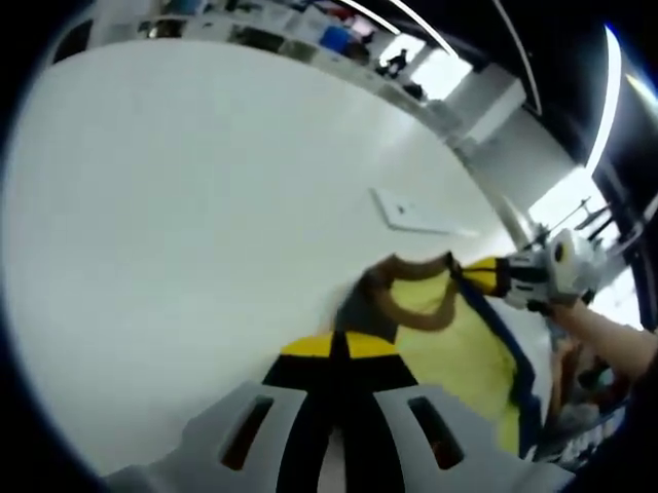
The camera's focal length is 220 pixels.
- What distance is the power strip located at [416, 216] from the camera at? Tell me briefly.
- Approximately 0.26 m.
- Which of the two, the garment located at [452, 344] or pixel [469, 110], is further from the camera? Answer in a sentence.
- Pixel [469, 110] is further away.
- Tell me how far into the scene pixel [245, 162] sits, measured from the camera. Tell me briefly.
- 0.16 m or so.
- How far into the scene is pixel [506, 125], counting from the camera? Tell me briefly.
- Around 3.32 m.
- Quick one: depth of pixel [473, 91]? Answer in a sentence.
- I'd say 2.82 m.
